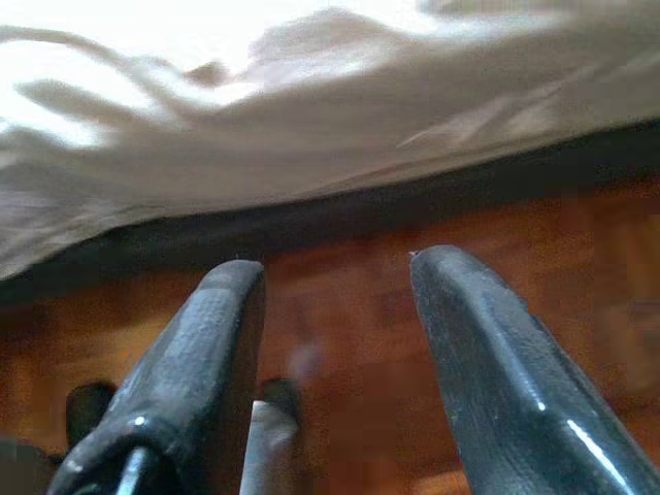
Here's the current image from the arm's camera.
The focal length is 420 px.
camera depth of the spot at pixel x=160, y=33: 0.266 meters
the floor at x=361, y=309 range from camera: 0.680 meters
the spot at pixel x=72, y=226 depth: 0.397 meters
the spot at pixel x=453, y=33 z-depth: 0.281 meters
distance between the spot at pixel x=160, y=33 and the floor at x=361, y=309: 0.509 meters
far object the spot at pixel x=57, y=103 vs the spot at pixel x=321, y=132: the spot at pixel x=321, y=132
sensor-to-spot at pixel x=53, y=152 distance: 0.289 meters
